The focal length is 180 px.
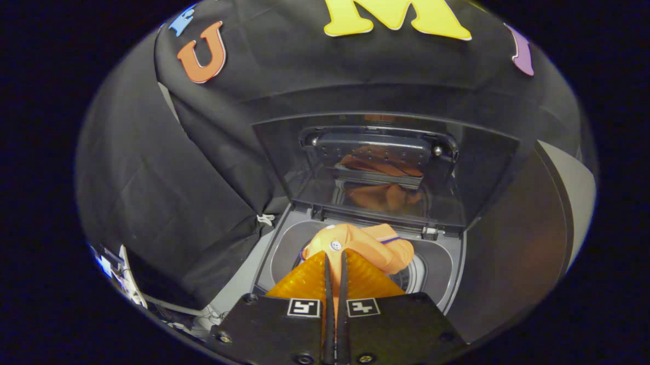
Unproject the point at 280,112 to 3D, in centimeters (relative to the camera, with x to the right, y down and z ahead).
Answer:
(-15.7, -27.3, 54.6)

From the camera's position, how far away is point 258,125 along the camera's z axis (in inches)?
9.24

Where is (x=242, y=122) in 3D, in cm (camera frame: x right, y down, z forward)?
(-33.8, -27.5, 61.6)

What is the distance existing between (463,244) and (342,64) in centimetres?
54.2

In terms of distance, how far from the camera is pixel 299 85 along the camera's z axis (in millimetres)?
442

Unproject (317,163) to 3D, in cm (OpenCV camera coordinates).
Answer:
(-1.2, -3.3, 26.1)

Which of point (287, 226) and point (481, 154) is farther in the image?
point (287, 226)

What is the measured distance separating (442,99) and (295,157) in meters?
0.438

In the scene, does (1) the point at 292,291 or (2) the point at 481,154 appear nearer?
(1) the point at 292,291

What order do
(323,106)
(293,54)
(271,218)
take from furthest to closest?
(271,218)
(323,106)
(293,54)

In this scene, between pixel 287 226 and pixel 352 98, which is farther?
pixel 352 98

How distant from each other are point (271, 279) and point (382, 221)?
0.818 feet

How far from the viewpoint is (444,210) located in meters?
0.240

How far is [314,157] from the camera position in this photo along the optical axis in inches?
10.02

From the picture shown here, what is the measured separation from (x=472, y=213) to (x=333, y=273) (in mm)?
266

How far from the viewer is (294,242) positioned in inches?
13.56

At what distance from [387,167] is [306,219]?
20.1cm

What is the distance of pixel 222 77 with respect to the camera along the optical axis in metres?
0.434

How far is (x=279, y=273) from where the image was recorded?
0.288m

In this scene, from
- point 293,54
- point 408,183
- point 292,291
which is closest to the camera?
point 292,291

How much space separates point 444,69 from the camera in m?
0.273

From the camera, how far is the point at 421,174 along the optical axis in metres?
0.209

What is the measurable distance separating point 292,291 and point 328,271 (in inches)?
1.26
